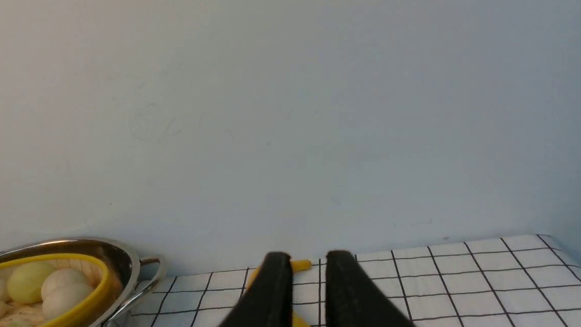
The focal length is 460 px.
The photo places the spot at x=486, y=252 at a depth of 59.7 centimetres.
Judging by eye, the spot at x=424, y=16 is 52.0 centimetres from the camera.
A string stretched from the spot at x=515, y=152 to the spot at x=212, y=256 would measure 41.7 centimetres.
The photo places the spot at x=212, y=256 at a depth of 63.3 centimetres.
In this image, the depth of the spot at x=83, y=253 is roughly 58.7 centimetres.
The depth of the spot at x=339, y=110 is 56.1 centimetres.
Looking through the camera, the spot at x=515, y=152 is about 58.3 centimetres away.
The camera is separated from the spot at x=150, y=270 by 59.2 centimetres.
